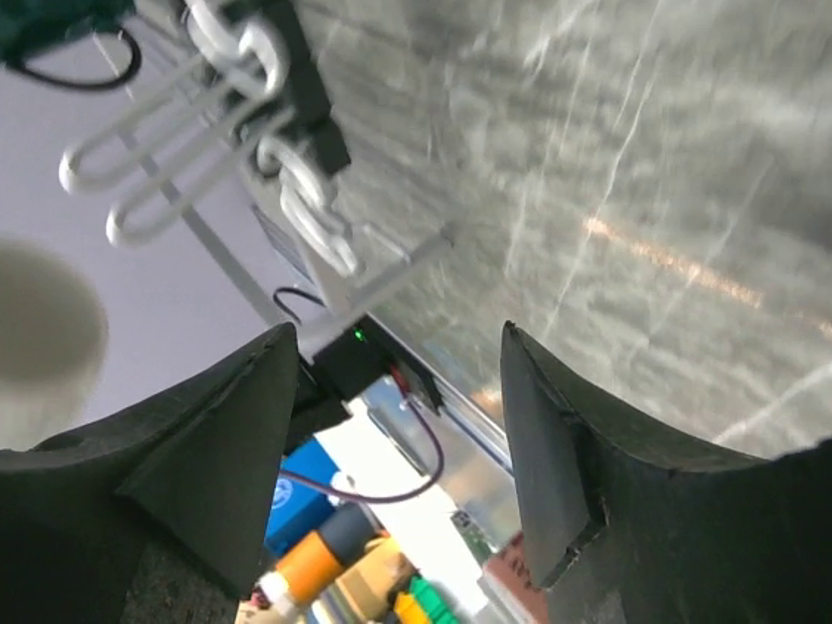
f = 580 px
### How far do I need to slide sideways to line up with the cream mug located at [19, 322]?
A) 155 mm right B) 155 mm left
B) 155 mm left

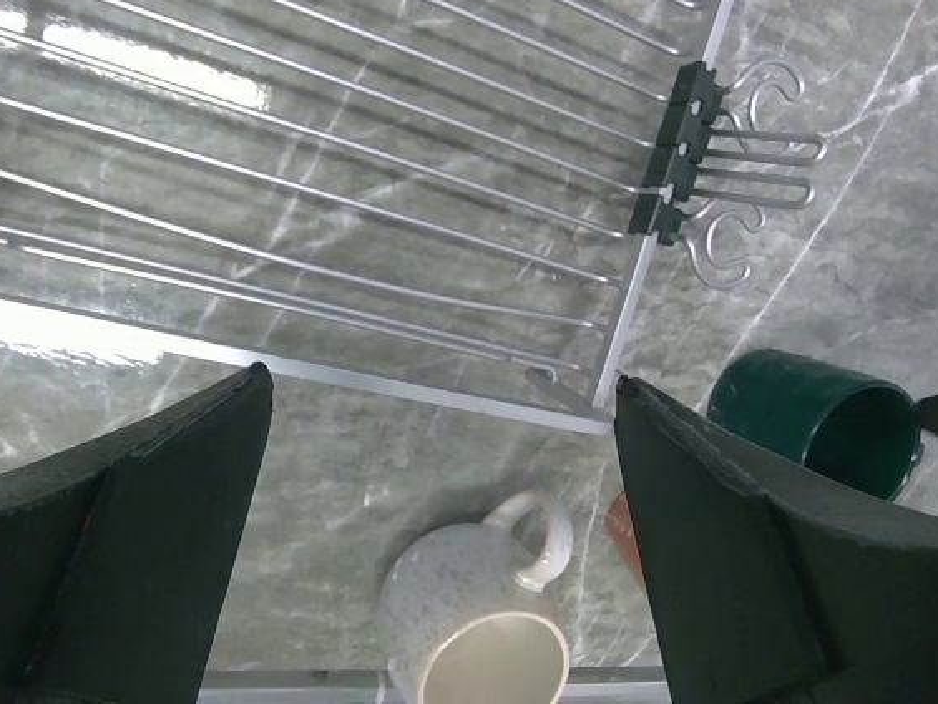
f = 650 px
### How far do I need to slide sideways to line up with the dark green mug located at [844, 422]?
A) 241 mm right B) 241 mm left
A) 241 mm right

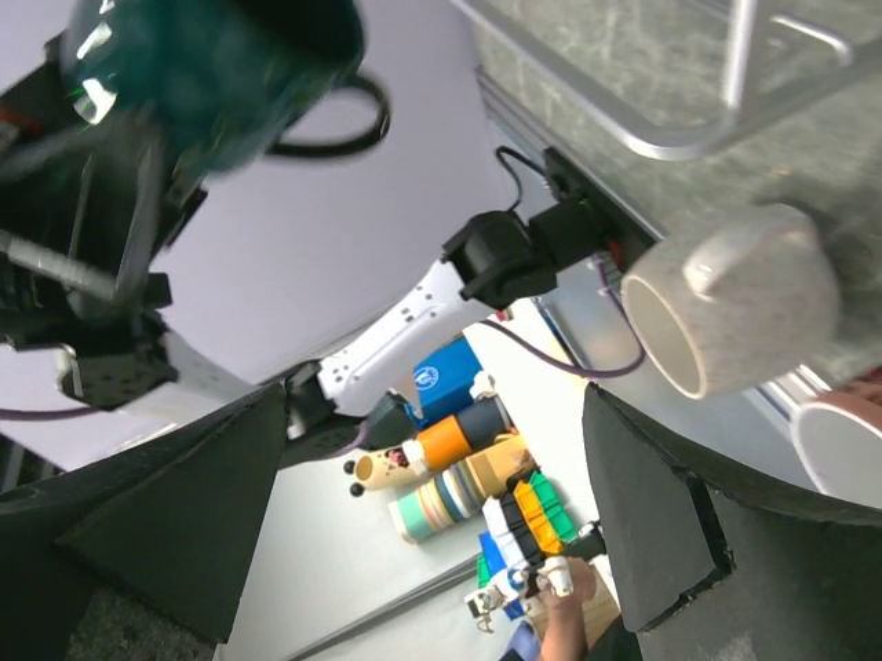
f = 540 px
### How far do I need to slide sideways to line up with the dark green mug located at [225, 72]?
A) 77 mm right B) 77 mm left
B) 77 mm left

